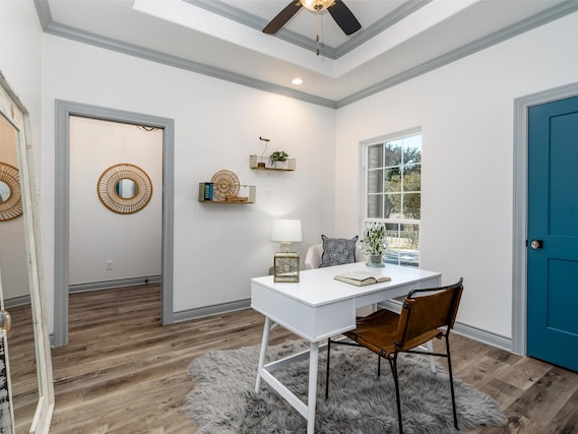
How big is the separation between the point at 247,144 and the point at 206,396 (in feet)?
8.77

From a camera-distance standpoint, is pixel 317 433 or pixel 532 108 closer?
pixel 317 433

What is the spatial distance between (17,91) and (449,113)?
352 cm

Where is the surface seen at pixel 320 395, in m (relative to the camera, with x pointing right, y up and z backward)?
(0.20, -1.15, -2.03)

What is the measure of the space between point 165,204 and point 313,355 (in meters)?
2.28

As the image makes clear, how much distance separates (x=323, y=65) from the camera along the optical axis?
3.61 metres

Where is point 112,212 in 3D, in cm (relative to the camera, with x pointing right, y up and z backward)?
(-272, 6, -475)

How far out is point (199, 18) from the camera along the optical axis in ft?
9.11

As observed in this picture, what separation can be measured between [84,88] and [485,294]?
13.4 ft

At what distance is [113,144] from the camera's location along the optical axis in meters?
4.69

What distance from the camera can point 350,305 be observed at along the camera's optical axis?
5.65ft

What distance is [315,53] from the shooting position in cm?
353

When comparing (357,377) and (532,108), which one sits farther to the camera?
(532,108)

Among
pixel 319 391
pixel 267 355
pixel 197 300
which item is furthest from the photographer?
pixel 197 300

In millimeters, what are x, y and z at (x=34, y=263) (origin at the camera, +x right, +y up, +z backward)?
(-1404, -257, -1690)

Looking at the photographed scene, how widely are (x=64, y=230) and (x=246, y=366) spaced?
197cm

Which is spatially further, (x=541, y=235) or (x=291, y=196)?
(x=291, y=196)

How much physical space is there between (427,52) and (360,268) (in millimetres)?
2304

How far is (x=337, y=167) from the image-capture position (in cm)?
451

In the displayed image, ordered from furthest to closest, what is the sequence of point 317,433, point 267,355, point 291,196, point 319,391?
1. point 291,196
2. point 267,355
3. point 319,391
4. point 317,433

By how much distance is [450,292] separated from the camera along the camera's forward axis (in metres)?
1.77

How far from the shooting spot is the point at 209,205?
349 cm

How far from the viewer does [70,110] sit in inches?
107
